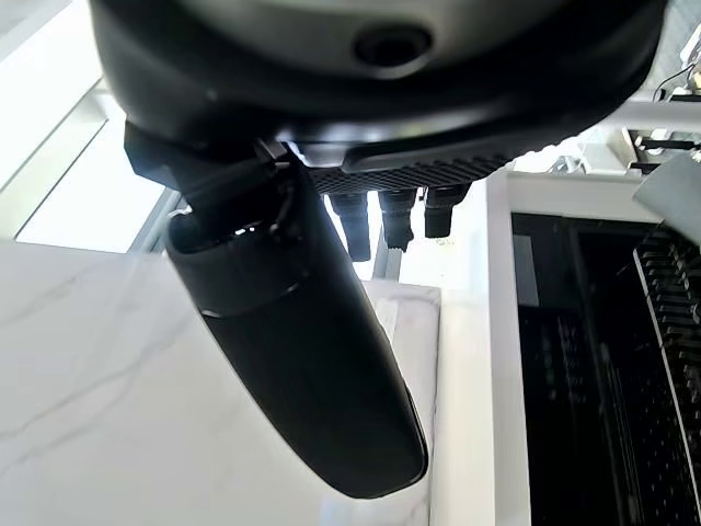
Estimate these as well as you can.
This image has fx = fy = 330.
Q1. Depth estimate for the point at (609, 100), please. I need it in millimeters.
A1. I'd say 52 millimeters.

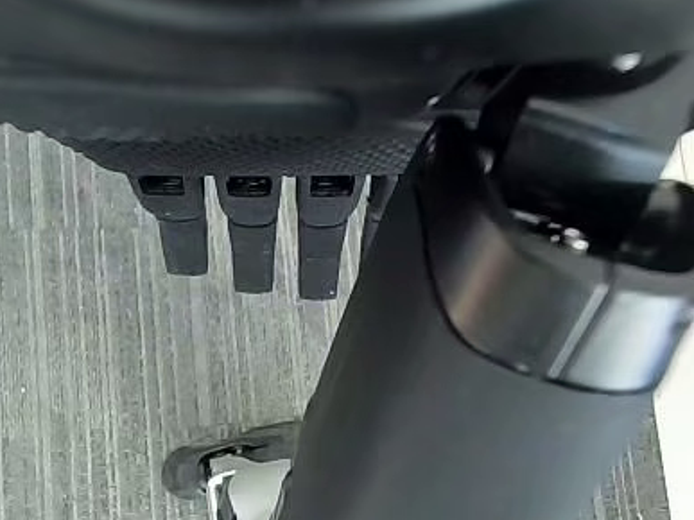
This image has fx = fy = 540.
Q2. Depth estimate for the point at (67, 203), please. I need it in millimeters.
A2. I'd say 524 millimeters.

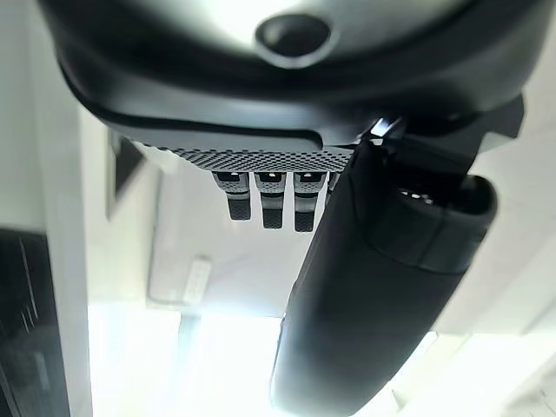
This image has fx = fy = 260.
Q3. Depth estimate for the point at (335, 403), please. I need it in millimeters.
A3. I'd say 78 millimeters.

